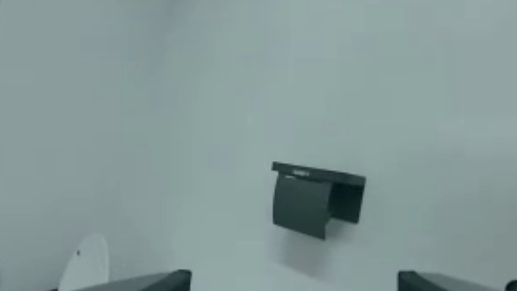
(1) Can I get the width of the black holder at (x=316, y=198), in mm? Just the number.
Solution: 129
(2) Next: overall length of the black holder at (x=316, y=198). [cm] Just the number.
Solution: 18.2
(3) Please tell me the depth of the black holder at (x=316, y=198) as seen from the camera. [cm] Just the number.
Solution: 50.1
